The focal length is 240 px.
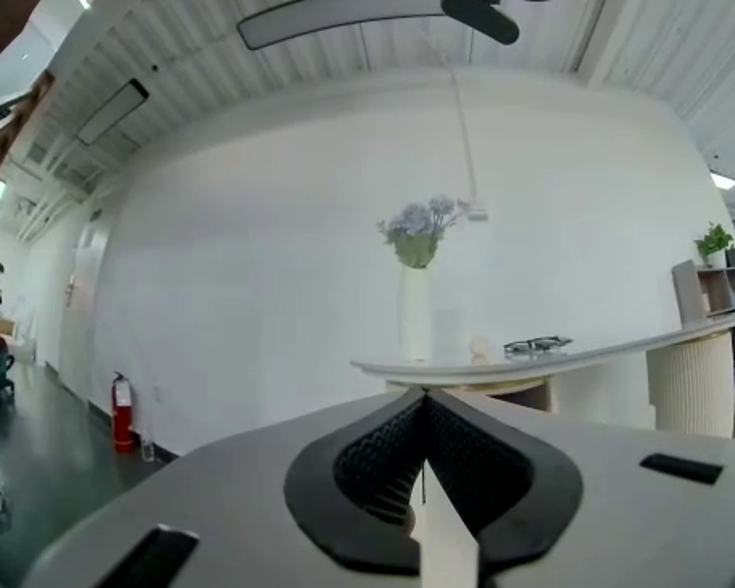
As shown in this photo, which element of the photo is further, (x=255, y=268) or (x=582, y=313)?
(x=255, y=268)

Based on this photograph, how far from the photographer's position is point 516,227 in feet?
2.819

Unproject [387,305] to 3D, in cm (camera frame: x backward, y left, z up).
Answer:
(-96.5, -7.8, -4.6)

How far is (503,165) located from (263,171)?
50.56 inches

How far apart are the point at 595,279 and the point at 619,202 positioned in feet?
1.525

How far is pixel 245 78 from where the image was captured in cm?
150.3

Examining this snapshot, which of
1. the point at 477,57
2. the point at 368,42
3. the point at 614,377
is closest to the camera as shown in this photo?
the point at 614,377

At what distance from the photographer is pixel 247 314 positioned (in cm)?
114.3

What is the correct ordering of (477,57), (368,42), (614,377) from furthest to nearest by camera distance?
(368,42)
(477,57)
(614,377)

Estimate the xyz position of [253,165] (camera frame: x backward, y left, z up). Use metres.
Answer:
(-1.310, 0.700, 0.728)

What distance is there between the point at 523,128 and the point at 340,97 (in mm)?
1099

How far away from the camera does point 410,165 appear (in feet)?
3.405

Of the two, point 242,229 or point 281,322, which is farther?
point 242,229

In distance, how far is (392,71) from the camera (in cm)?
119.1

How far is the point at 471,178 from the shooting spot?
0.945m

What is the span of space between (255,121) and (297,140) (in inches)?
19.12

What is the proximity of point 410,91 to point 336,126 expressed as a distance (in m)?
0.488

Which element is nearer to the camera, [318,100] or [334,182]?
[334,182]

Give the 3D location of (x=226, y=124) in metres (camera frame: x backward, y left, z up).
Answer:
(-1.496, 1.104, 1.179)

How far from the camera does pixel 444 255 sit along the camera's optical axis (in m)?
0.931

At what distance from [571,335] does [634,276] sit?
447 mm

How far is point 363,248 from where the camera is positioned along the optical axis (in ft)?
3.384

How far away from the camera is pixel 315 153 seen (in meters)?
1.199
